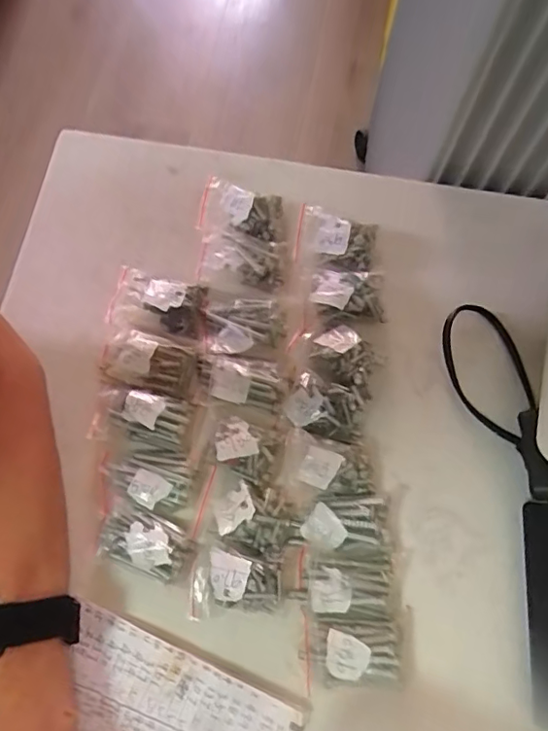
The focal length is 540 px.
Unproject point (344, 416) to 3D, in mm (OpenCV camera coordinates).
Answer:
(46, 34, 357)

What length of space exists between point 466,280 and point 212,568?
0.891ft

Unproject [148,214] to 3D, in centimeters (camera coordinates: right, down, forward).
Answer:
(-9.8, -11.7, 42.9)

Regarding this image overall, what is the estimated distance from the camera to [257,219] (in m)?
0.404

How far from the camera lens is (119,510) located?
338 millimetres

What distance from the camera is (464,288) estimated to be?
401 millimetres

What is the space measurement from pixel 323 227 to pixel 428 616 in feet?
0.895

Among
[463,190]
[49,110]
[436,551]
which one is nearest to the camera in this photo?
[436,551]

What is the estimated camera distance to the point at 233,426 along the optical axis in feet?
1.159

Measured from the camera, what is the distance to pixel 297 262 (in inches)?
15.74

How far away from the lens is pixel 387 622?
316 millimetres

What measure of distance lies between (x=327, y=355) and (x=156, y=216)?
0.176 m

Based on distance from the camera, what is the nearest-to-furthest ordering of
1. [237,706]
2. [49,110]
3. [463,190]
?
[237,706] → [463,190] → [49,110]

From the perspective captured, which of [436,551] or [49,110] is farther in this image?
[49,110]

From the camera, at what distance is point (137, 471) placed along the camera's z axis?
346mm

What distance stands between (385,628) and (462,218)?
30.1 cm

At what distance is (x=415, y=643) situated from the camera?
329mm

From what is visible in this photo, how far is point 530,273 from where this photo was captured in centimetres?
40.5

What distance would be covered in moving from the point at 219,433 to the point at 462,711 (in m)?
0.225

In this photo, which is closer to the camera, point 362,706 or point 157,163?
point 362,706

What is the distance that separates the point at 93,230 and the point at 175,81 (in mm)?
818

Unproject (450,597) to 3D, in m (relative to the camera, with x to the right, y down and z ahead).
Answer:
(0.112, 0.147, 0.337)
